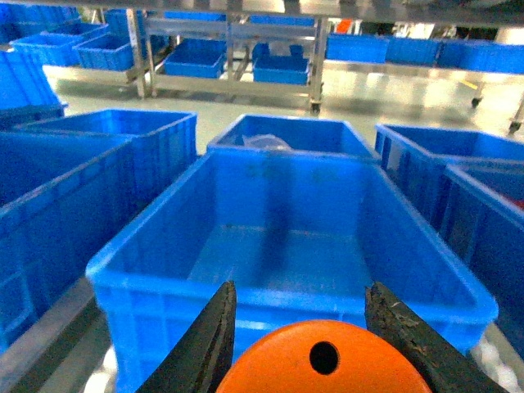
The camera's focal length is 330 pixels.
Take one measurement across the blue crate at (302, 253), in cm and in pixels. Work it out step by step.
True span ≈ 33.5 cm
Edges: (91, 280), (439, 237)
Span in pixels = √((439 − 91)² + (280 − 237)²) = 351 px
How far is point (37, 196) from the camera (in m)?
0.40
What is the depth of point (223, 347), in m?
0.08
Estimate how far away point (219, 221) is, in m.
0.68
